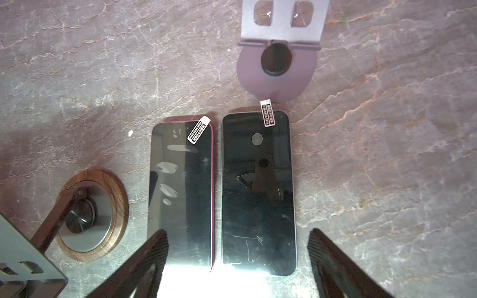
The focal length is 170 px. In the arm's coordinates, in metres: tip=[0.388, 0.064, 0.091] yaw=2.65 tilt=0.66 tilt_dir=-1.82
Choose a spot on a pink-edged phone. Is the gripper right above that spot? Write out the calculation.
Pink-edged phone: pixel (180, 196)
Spot straight below the gripper: (247, 212)
Offset right in the picture ≈ -0.069 m
Offset up in the picture ≈ 0.014 m
Picture right, in the arm's axes = (cos(yaw), sin(yaw)) = (cos(2.65), sin(2.65)) = (-0.882, 0.472)
Picture up, in the arm's axes = (-sin(yaw), cos(yaw)) = (-0.472, -0.882)
Move = offset right × picture right + offset up × picture up = -0.069 × (-0.882, 0.472) + 0.014 × (-0.472, -0.882) = (0.054, -0.045) m
New position = tip + move = (0.388, 0.064) + (0.054, -0.045) = (0.442, 0.019) m
Length of the move = √(0.054² + (-0.045)²) = 0.070 m
Lined up (within 0.02 m)? 0.070 ≥ 0.02, so no
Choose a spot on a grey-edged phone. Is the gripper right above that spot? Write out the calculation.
Grey-edged phone: pixel (258, 196)
Spot straight below the gripper: (247, 212)
Offset right in the picture ≈ 0.011 m
Offset up in the picture ≈ 0.015 m
Picture right, in the arm's axes = (cos(yaw), sin(yaw)) = (cos(2.65), sin(2.65)) = (-0.882, 0.472)
Picture up, in the arm's axes = (-sin(yaw), cos(yaw)) = (-0.472, -0.882)
Move = offset right × picture right + offset up × picture up = 0.011 × (-0.882, 0.472) + 0.015 × (-0.472, -0.882) = (-0.017, -0.008) m
New position = tip + move = (0.388, 0.064) + (-0.017, -0.008) = (0.371, 0.056) m
Length of the move = √((-0.017)² + (-0.008)²) = 0.019 m
Lined up (within 0.02 m)? 0.019 < 0.02, so yes
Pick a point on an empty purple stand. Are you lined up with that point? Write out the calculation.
Empty purple stand: pixel (277, 67)
Spot straight below the gripper: (247, 212)
Offset right in the picture ≈ 0.035 m
Offset up in the picture ≈ 0.140 m
Picture right, in the arm's axes = (cos(yaw), sin(yaw)) = (cos(2.65), sin(2.65)) = (-0.882, 0.472)
Picture up, in the arm's axes = (-sin(yaw), cos(yaw)) = (-0.472, -0.882)
Move = offset right × picture right + offset up × picture up = 0.035 × (-0.882, 0.472) + 0.140 × (-0.472, -0.882) = (-0.097, -0.107) m
New position = tip + move = (0.388, 0.064) + (-0.097, -0.107) = (0.291, -0.043) m
Length of the move = √((-0.097)² + (-0.107)²) = 0.144 m
Lined up (within 0.02 m)? 0.144 ≥ 0.02, so no
